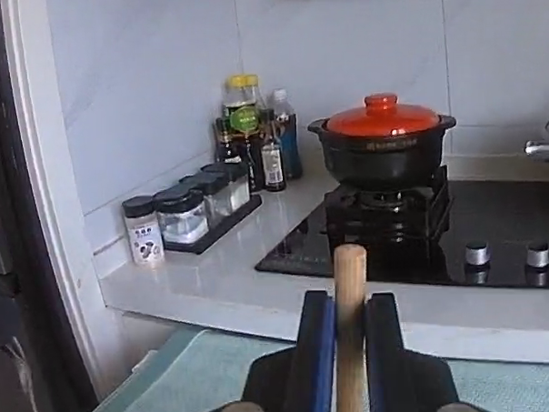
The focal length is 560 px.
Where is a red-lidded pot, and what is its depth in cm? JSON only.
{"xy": [382, 146], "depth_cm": 87.9}
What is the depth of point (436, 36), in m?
1.15
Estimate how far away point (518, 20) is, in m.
1.08
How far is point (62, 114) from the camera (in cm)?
77.0
